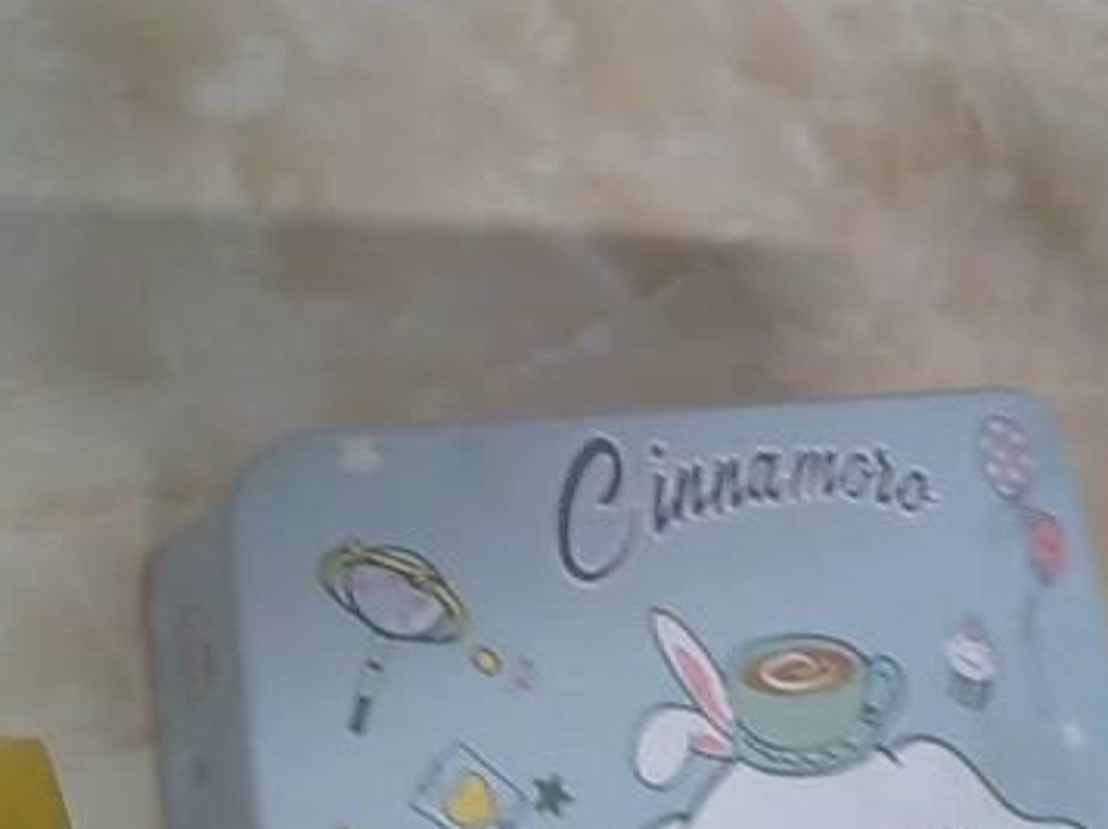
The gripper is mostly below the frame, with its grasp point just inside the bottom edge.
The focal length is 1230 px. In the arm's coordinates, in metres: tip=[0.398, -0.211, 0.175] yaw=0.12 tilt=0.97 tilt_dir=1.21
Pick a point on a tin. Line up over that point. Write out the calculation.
Tin: at (622, 662)
Going straight down, the gripper lands at: (311, 817)
Error right in the image: about 0.046 m
Error up in the image: about 0.023 m
Image right, in the arm's axes = (cos(yaw), sin(yaw)) = (cos(0.12), sin(0.12)) = (0.993, 0.120)
Image up, in the arm's axes = (-sin(yaw), cos(yaw)) = (-0.120, 0.993)
Move = error right * image right + error up * image up = 0.046 * (0.993, 0.120) + 0.023 * (-0.120, 0.993) = (0.043, 0.028) m
New position = tip + move = (0.398, -0.211) + (0.043, 0.028) = (0.441, -0.183) m
Length of the move = sqrt(0.043^2 + 0.028^2) = 0.051 m
Lined up to begin with (within 0.02 m)? 0.051 >= 0.02, so no
